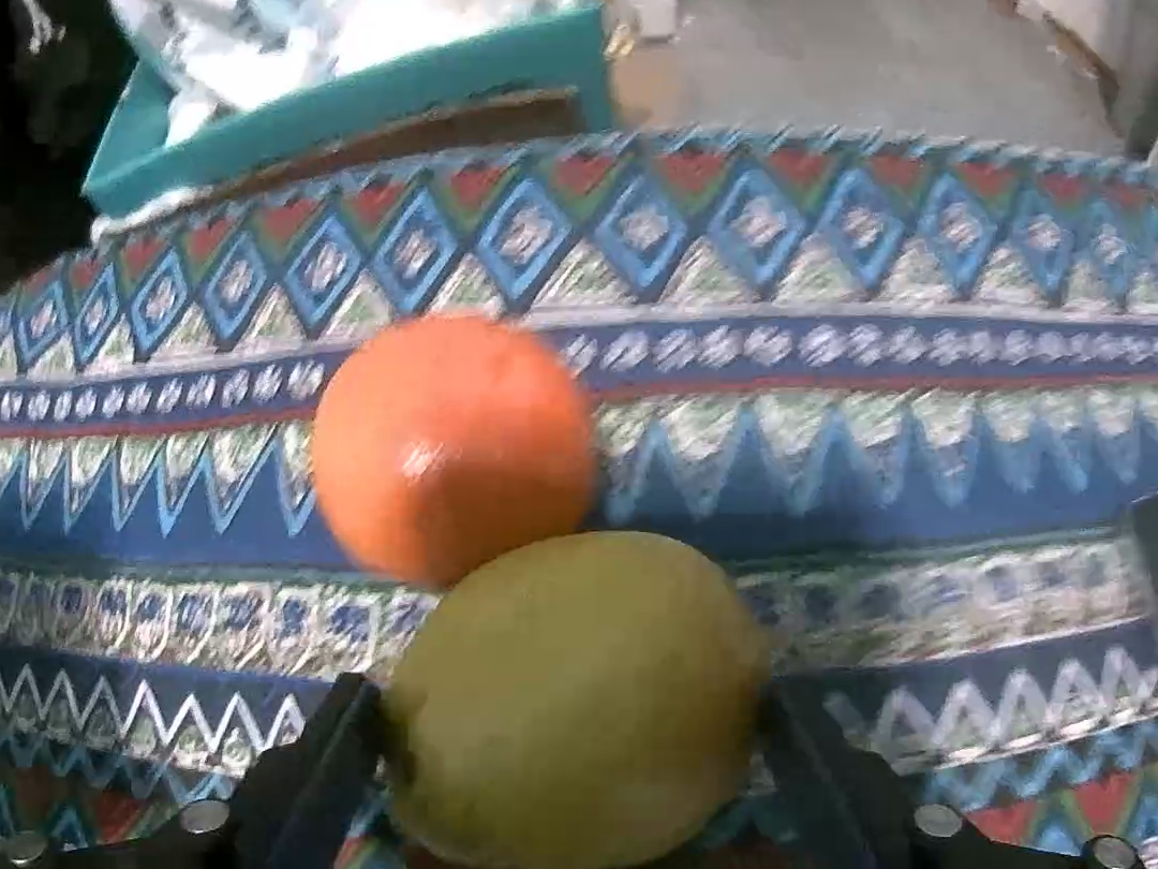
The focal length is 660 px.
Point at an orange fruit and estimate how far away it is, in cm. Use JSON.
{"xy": [453, 437], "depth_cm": 13.2}
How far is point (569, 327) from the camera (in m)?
0.19
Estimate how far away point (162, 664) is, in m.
0.17
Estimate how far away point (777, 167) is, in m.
0.19
